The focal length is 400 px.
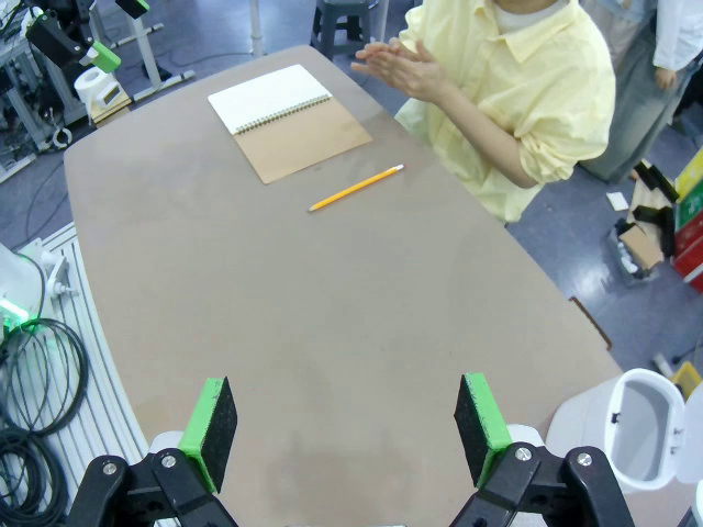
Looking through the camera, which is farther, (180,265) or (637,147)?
(637,147)

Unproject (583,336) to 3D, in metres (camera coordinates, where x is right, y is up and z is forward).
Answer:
(0.339, -0.092, 0.513)

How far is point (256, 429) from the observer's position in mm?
437

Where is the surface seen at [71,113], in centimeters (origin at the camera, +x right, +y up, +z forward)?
(-167.8, 95.8, 183.4)

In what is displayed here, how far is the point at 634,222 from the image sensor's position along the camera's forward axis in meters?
1.67

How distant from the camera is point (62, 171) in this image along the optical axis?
1.83 meters

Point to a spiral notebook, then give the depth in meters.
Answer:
[291, 122], 0.682 meters

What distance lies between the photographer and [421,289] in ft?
1.76

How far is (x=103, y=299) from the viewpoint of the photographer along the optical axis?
1.645 feet

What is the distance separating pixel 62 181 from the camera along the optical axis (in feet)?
5.90

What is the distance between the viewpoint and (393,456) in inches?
16.98

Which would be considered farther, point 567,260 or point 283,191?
point 567,260

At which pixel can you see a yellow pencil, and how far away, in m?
[356,188], 0.611 m

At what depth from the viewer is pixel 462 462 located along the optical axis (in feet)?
1.41

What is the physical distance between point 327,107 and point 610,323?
1.57 meters

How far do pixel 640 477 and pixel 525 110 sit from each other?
56.7cm

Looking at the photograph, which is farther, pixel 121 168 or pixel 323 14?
pixel 323 14

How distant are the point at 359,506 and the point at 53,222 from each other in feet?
6.88

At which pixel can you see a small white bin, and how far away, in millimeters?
(642, 422), 392 millimeters

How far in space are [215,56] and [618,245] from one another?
263.7 centimetres
